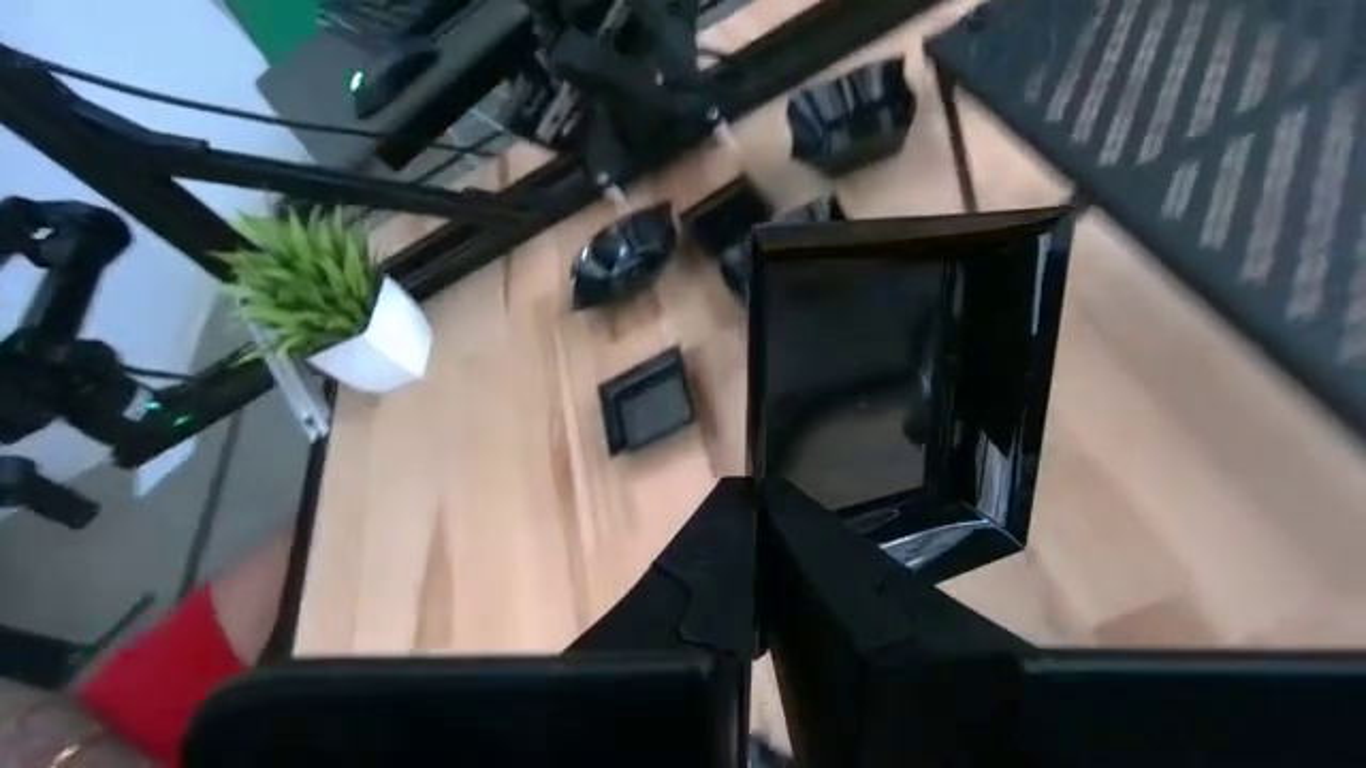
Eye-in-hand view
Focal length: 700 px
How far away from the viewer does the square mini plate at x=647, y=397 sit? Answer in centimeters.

about 44.3 cm

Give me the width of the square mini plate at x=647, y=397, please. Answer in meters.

about 0.058 m

